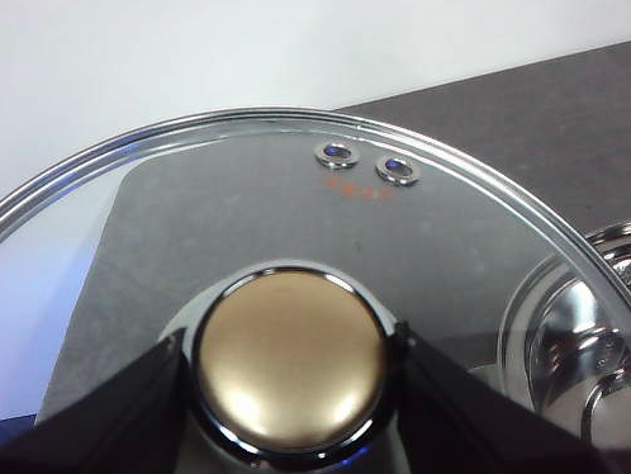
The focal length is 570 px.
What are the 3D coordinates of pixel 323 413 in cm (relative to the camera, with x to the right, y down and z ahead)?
(0.1, 3.2, 10.6)

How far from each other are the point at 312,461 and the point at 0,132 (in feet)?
2.741

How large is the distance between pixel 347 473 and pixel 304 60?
2.349 ft

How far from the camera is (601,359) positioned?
34.9 cm

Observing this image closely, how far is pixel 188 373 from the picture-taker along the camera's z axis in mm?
115

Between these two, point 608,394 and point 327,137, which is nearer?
point 327,137

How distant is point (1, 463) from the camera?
0.061 meters

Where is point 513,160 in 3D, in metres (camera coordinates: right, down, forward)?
(0.234, -0.091, 0.690)

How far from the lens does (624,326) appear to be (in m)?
0.185

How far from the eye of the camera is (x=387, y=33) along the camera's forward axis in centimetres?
75.9

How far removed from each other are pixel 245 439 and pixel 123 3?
2.326 ft

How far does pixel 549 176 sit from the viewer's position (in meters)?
0.655

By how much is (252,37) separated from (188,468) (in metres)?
0.699

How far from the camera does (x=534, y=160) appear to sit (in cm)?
68.1

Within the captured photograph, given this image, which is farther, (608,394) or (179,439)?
(608,394)

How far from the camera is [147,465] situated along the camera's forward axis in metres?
0.097

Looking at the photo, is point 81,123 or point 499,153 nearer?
point 499,153

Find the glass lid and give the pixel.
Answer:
(257,203)
